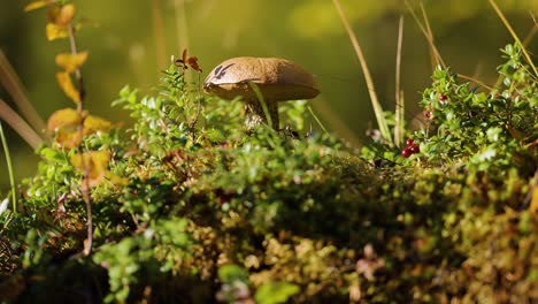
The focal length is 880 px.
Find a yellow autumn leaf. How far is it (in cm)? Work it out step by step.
Location: (92, 165)
Edges: (74, 154), (107, 174)
Size in the image = √((107 - 74)² + (174 - 154)²) = 39 px
Actual size ≈ 2.1 cm
Depth = focal length · actual size / size in the image = 880 · 2.1 / 39 = 47.4 cm
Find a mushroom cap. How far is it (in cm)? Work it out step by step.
Location: (263, 77)
Edges: (207, 76), (315, 82)
Size in the image = √((315 - 207)² + (82 - 76)²) = 108 px
Actual size ≈ 8.6 cm
Depth = focal length · actual size / size in the image = 880 · 8.6 / 108 = 70.1 cm
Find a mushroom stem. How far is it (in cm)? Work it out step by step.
Location: (260, 115)
Edges: (246, 114), (277, 114)
Size in the image = 277 - 246 = 31 px
Actual size ≈ 2.8 cm
Depth = focal length · actual size / size in the image = 880 · 2.8 / 31 = 79.5 cm
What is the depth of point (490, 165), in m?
0.491
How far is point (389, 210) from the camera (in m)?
0.473
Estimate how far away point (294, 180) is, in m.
0.470
